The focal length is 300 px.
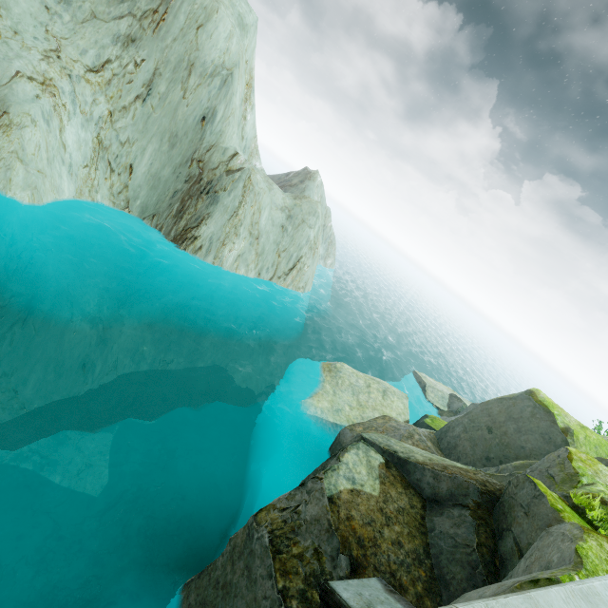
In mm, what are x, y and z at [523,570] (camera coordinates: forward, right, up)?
(4254, 3077, -3729)

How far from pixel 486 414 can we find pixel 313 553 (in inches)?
425

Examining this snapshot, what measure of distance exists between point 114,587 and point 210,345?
45.2 feet

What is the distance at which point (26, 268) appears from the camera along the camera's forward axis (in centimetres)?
1379

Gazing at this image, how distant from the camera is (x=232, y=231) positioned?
19578 millimetres

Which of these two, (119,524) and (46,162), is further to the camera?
(46,162)

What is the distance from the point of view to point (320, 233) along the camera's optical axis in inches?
1015

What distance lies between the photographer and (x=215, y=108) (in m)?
17.9

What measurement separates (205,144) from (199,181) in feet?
7.29

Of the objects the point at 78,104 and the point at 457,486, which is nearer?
the point at 457,486

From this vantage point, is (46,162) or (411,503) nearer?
(411,503)

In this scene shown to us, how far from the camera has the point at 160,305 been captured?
61.4 feet

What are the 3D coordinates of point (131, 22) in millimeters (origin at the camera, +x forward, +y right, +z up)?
(15789, -8955, 14630)

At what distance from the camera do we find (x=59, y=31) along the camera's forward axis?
14430 millimetres

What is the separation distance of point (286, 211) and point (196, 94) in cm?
890

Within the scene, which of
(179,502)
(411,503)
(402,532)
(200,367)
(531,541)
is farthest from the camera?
(200,367)

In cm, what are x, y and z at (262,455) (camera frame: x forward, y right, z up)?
(1251, -170, -623)

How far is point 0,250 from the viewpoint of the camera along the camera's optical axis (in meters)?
13.2

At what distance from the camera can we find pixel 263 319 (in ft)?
79.3

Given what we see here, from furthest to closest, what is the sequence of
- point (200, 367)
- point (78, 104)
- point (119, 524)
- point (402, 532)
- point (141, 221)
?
1. point (200, 367)
2. point (141, 221)
3. point (78, 104)
4. point (119, 524)
5. point (402, 532)

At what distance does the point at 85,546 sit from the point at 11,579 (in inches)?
62.1

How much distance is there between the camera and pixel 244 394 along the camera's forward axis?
2294 cm

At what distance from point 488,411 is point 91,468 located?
15.2 meters
